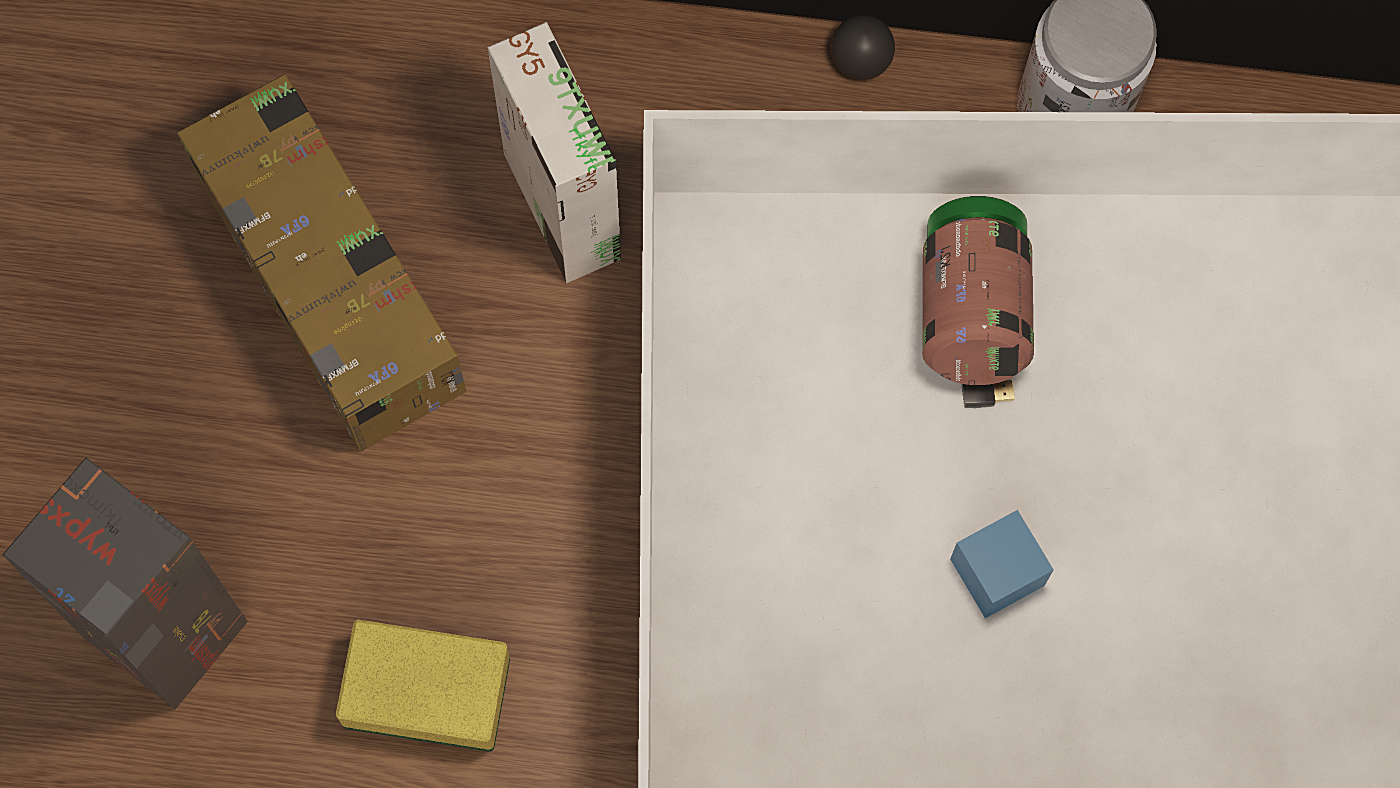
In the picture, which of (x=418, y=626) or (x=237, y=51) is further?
(x=237, y=51)

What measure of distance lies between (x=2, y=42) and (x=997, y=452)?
2.185ft

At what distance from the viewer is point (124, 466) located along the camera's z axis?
1.65 meters

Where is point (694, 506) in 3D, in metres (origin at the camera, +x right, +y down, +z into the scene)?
(-0.003, 0.067, 1.647)

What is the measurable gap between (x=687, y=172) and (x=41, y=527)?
1.499 ft

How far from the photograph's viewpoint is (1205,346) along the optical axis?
1.68m

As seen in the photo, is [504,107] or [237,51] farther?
[237,51]

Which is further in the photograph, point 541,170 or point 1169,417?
point 1169,417

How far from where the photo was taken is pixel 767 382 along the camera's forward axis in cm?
167.0

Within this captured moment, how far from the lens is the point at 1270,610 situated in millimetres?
1632

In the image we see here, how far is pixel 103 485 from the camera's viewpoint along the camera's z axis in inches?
56.60

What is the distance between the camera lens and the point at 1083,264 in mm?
1694

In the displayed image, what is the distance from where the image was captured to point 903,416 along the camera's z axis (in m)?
1.67

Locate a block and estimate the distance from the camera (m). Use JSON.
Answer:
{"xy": [1001, 563], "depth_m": 1.597}

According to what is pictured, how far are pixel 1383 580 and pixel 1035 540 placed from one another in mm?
214

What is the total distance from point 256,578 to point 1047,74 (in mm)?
550

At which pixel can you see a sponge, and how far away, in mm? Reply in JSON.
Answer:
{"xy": [423, 685], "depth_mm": 1581}

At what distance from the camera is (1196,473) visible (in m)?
1.66

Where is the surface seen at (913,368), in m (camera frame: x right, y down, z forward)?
(0.128, -0.015, 1.674)
